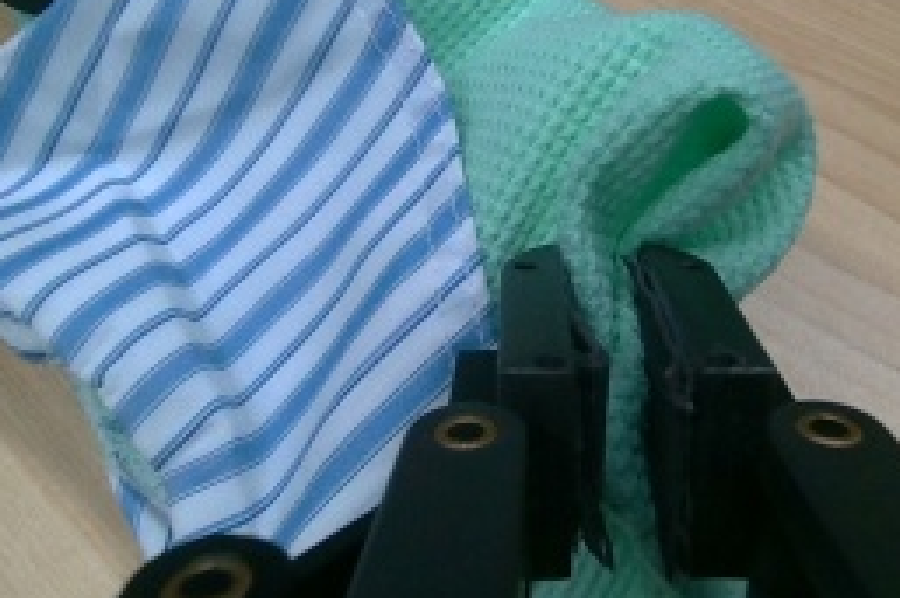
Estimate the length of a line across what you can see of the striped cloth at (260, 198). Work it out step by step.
Actual size ≈ 6.3 cm
Endpoints: (75, 375), (423, 45)
Apparent size = sqrt((423 - 75)^2 + (375 - 45)^2) = 480 px
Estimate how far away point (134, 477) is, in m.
0.11
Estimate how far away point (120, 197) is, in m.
0.12
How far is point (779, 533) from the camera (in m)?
0.07
